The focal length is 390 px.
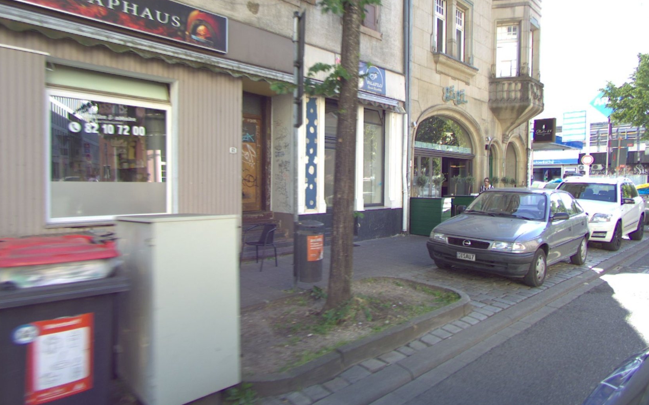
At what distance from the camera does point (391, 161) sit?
10589mm

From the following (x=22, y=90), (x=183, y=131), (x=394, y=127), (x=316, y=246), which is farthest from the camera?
(x=394, y=127)

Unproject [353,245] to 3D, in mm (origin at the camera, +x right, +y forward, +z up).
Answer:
(621, 8753, -926)

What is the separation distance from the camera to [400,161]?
10.8 metres

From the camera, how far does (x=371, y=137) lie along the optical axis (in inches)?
434

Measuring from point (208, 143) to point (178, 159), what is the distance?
2.01 ft

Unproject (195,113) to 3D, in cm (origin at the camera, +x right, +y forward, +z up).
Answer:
(-221, 649, 146)

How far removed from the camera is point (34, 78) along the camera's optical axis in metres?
4.86

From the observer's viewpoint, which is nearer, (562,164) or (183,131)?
(183,131)

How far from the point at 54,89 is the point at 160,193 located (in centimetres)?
212

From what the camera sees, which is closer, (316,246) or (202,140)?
(202,140)

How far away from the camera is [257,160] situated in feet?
28.9

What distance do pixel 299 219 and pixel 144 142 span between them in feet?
12.3

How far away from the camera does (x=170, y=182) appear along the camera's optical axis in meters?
6.51

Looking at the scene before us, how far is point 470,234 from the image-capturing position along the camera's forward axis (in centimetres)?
602

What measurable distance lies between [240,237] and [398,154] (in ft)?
17.5

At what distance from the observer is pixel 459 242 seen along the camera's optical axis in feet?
20.4

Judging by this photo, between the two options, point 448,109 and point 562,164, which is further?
point 562,164

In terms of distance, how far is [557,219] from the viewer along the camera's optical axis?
22.0 ft

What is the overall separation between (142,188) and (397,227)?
6.76 meters

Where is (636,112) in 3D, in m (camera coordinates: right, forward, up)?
(16.48, 21.71, 4.64)

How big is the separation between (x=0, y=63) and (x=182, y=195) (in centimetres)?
293

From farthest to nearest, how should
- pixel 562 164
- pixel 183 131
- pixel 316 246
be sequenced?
pixel 562 164 → pixel 316 246 → pixel 183 131
